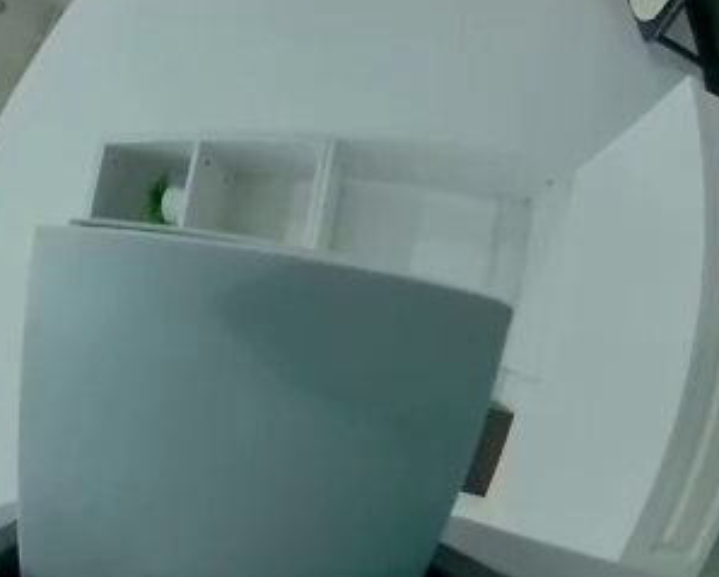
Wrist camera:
Is point (218,119) nearer the camera than point (283,558), or is it the reverse?
(a) point (218,119)
(b) point (283,558)
(b)
Depth reading at the box file at (235,455)?
(a) 20 millimetres
(b) 12 millimetres
(c) 56 millimetres
(d) 34 millimetres
(c)
Estimate the distance from the camera to point (307,155).
(a) 858 millimetres
(b) 1870 millimetres
(a)
Find the depth of point (136,8).
(a) 1814 millimetres
(b) 1126 millimetres
(b)
Range to point (102,59)?
(a) 608 millimetres
(b) 1104 millimetres
(b)
If I'm looking through this camera, how far away is point (131,25)?
(a) 548 millimetres
(b) 1114 millimetres
(c) 2263 millimetres
(b)
